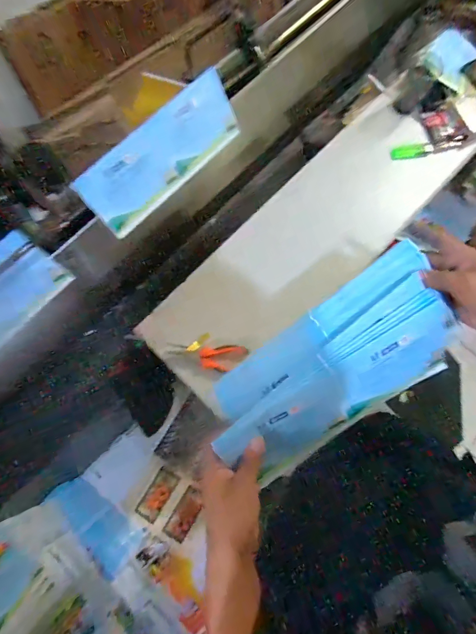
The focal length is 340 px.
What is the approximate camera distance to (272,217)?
0.764 metres

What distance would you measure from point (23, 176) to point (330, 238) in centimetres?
58.1

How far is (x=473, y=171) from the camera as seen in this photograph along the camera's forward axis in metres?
1.087

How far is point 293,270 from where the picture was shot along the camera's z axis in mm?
808

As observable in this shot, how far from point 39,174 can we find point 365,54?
31.54 inches

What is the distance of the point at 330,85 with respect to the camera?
83.7 cm

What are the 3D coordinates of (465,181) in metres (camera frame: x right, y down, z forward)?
(0.752, -0.449, 1.121)

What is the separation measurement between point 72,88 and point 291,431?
1.011 metres

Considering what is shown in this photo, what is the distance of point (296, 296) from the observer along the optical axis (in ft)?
2.689

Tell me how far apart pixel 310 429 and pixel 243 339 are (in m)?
0.428

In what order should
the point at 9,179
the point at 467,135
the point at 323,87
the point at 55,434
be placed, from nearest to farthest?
the point at 9,179 < the point at 55,434 < the point at 467,135 < the point at 323,87

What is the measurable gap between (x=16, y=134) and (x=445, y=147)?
81.7 centimetres

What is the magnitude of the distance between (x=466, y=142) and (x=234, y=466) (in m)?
0.833

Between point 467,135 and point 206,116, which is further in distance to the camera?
point 467,135

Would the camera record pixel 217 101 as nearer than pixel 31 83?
Yes

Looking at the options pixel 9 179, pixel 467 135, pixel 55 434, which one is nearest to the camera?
pixel 9 179

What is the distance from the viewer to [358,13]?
2.538ft

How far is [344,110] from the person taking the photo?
2.865 feet

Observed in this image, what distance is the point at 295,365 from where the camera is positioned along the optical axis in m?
0.409

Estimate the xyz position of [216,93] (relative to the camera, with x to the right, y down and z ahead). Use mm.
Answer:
(-37, -383, 582)

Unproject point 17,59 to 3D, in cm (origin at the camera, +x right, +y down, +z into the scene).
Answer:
(-53.2, -62.1, 81.8)

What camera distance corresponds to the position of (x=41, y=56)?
0.827m
